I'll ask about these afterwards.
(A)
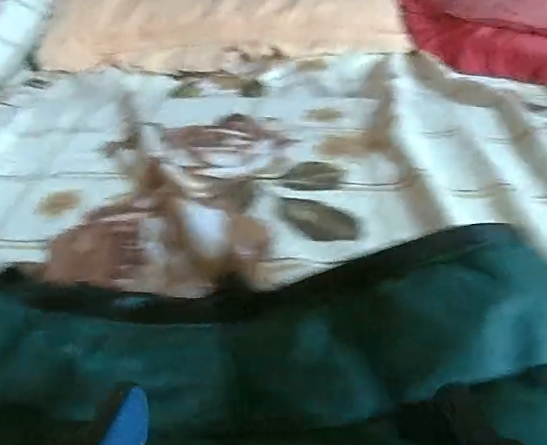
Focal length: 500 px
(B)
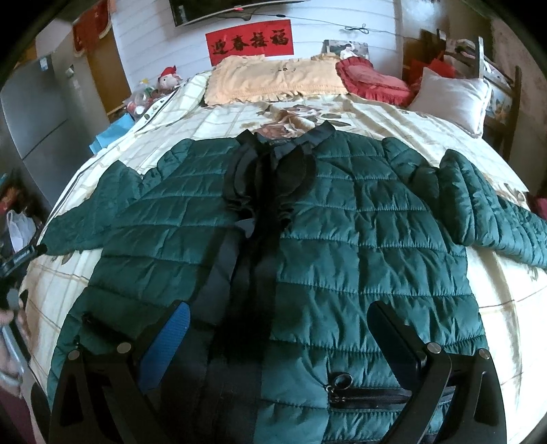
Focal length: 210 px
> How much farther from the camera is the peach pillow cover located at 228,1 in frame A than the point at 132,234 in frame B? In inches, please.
21.9 in
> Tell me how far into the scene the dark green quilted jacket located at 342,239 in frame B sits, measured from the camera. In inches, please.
7.5 in
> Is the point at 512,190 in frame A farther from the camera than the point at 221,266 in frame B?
yes
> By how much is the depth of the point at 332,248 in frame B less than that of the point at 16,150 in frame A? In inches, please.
11.6 in
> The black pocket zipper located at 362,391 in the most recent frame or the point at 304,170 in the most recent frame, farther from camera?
the point at 304,170 in the most recent frame
